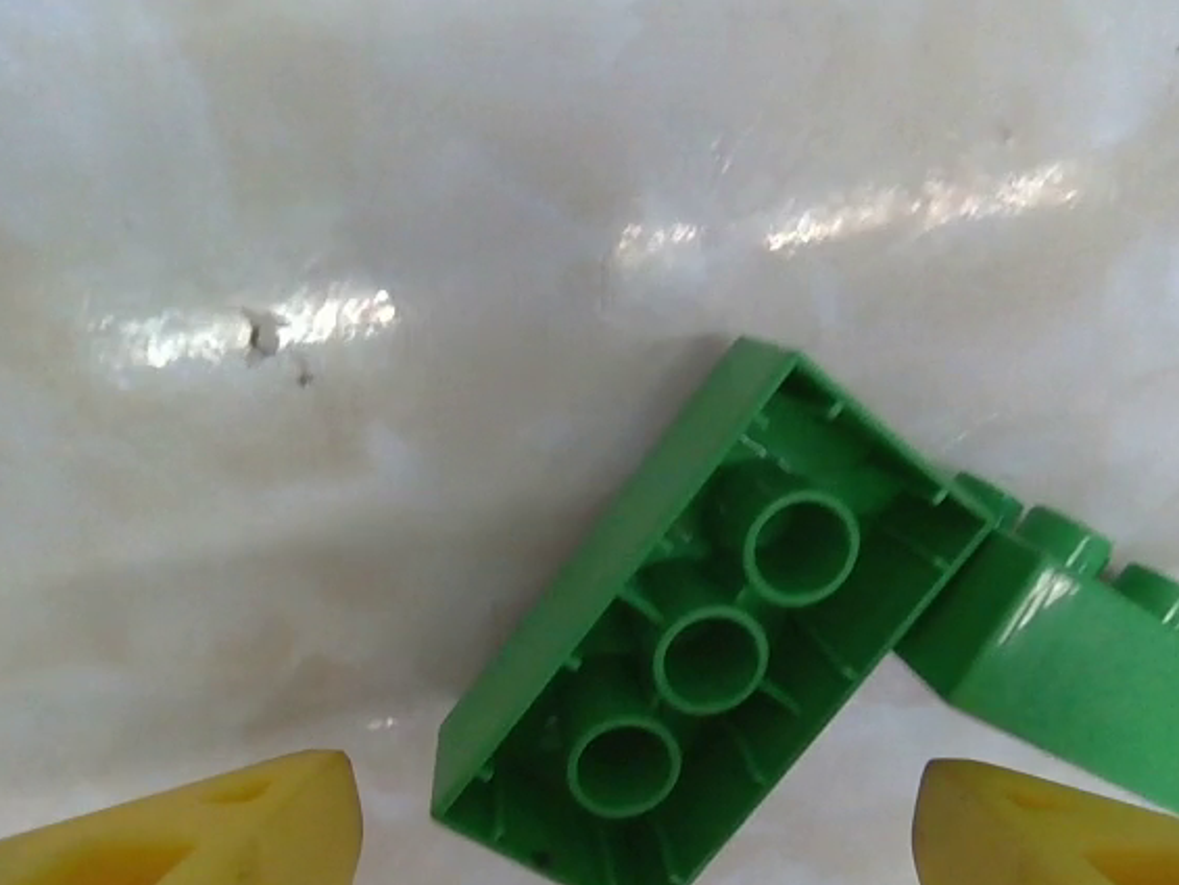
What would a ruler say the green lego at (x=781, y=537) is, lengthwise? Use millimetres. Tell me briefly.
The estimated length of the green lego at (x=781, y=537) is 63 millimeters.

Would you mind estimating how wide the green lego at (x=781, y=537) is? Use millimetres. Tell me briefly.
The real width of the green lego at (x=781, y=537) is roughly 35 millimeters.

